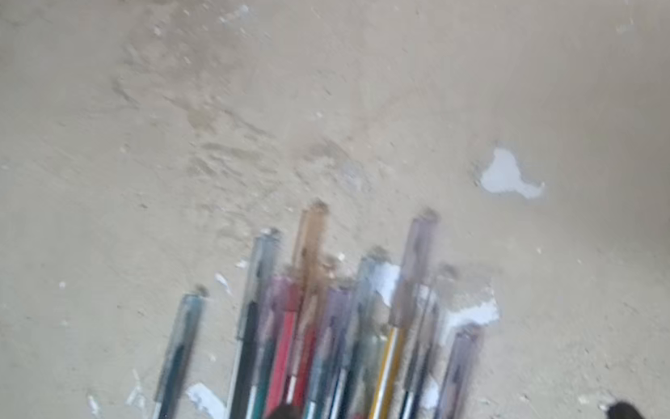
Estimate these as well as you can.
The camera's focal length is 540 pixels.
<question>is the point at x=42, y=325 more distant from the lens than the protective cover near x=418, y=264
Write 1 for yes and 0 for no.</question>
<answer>1</answer>
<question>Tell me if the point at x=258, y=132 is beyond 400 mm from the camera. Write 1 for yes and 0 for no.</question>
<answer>0</answer>
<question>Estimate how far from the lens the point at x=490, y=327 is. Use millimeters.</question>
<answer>The distance from the camera to the point at x=490, y=327 comes out to 242 mm.</answer>
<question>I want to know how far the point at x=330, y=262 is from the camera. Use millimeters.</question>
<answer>Seen from the camera, the point at x=330, y=262 lies at a depth of 283 mm.</answer>
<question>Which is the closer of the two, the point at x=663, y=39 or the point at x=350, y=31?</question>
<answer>Of the point at x=663, y=39 and the point at x=350, y=31, the camera is closer to the point at x=663, y=39.</answer>
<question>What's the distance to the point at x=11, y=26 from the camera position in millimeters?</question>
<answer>Seen from the camera, the point at x=11, y=26 lies at a depth of 431 mm.</answer>
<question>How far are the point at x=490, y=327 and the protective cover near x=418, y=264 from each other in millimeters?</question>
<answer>The distance from the point at x=490, y=327 to the protective cover near x=418, y=264 is 42 mm.</answer>
